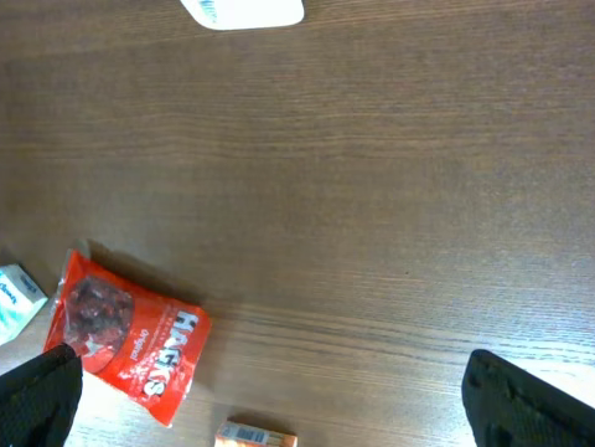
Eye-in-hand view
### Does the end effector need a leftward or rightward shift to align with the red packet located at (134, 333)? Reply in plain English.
Relative to the end effector, the red packet located at (134, 333) falls on the left.

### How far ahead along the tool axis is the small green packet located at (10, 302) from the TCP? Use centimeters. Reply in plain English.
The small green packet located at (10, 302) lies ahead of the gripper tips, along the gripper axis, by 26.3cm.

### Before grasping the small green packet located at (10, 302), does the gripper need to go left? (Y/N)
Y

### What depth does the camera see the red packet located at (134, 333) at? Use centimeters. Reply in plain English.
Seen from the camera, the red packet located at (134, 333) lies at a depth of 36.6cm.

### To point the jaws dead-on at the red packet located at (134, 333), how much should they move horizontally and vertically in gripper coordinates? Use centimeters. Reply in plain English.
The sideways and vertical offset from the gripper's axis to the red packet located at (134, 333) is 12.5cm left and 17.3cm down.

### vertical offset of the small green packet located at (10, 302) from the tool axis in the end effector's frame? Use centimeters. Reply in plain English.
The gripper's vertical error to the small green packet located at (10, 302), expressed in its own frame, is 17.2cm down.

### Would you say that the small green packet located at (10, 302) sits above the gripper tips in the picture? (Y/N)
Y.

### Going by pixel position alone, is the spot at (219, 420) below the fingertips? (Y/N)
Y.

